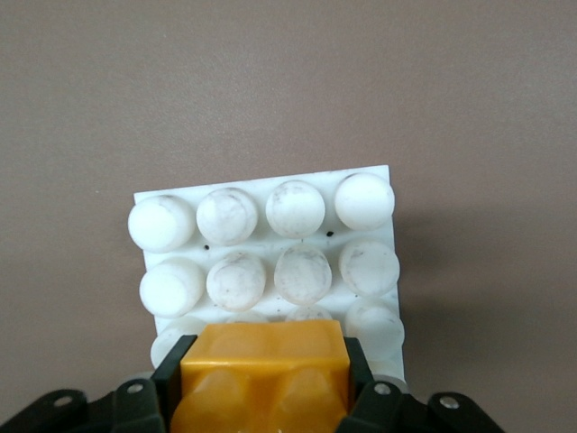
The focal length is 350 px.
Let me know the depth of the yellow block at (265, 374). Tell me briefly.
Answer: It's about 4.8 inches away.
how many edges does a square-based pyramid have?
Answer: a square-based pyramid has eight edges.
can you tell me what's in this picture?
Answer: a yellow-orange block sits between dark gripper fingers, in front of a white piece with rows of round studs on a plain brown surface.
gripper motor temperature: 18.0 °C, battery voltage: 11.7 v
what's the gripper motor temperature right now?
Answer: 18.0 °c
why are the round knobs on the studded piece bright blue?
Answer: they aren't blue, the round knobs are white.
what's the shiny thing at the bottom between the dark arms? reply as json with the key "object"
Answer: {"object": "toy building block"}
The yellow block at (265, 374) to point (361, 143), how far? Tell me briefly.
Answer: 4.5 inches
